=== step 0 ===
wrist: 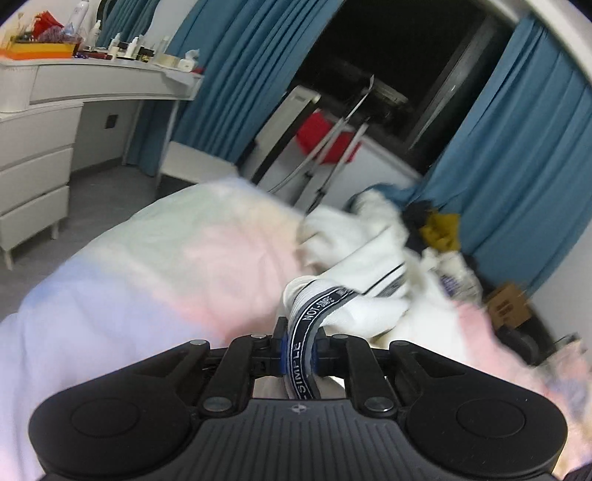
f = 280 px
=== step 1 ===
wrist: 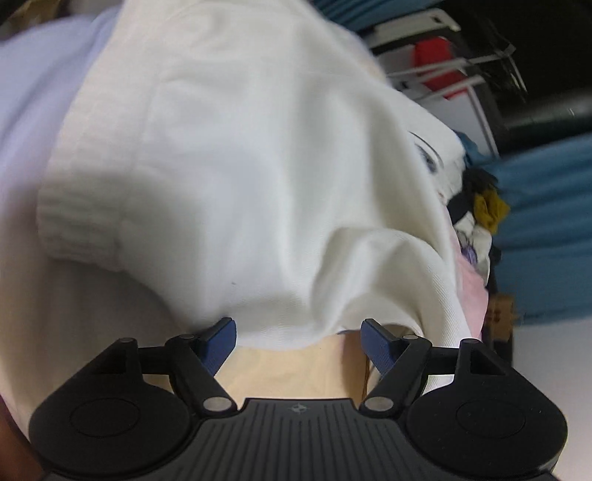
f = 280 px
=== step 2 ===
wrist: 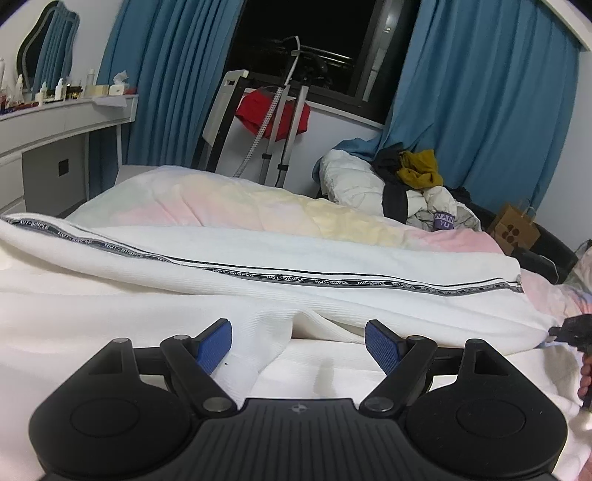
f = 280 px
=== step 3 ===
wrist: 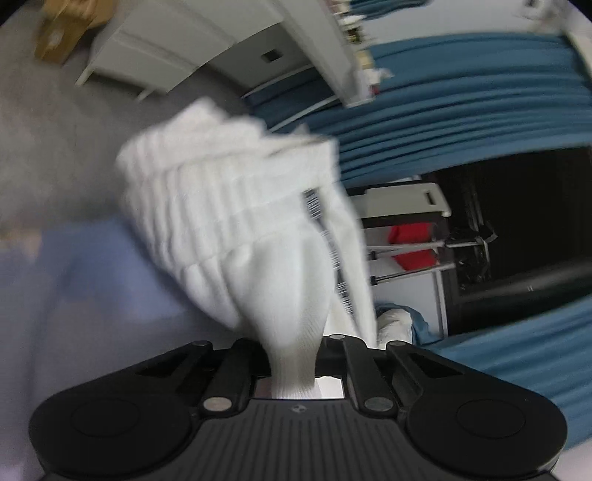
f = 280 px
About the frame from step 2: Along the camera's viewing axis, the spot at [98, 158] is 1374 millimeters out.
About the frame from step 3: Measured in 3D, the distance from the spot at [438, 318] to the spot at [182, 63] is 1765 millimeters.
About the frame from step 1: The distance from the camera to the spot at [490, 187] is 1157 millimeters.
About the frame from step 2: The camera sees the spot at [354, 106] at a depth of 1417 millimeters.
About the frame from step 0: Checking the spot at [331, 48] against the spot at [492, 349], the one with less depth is the spot at [492, 349].
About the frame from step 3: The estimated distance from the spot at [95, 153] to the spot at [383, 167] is 1360 millimeters.
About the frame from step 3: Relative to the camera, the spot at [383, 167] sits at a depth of 1416 millimeters.
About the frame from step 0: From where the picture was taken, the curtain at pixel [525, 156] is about 1210 millimeters away.
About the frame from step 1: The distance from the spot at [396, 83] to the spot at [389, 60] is 146 millimeters.
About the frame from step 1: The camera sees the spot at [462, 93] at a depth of 1132 millimeters.
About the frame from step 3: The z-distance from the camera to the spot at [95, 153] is 645 millimeters.
